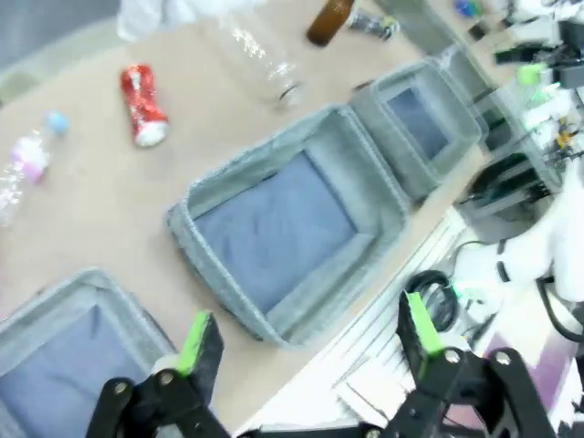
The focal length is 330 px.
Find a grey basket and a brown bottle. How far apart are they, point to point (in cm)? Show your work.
Grey basket: at (331, 139), depth ≈ 50.8 cm
Brown bottle: at (335, 13), depth ≈ 53.0 cm
Gap across the image ≈ 26.2 cm
Depth gap = 53.0 - 50.8 = 2.2 cm
Distance = √(gap across the image² + depth gap²) = √(26.2² + 2.2²) = 26.3 cm
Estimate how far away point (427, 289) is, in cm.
72.8
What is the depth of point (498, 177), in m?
1.993
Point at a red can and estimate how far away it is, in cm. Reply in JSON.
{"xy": [137, 81], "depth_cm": 40.3}
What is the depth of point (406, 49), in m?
0.759
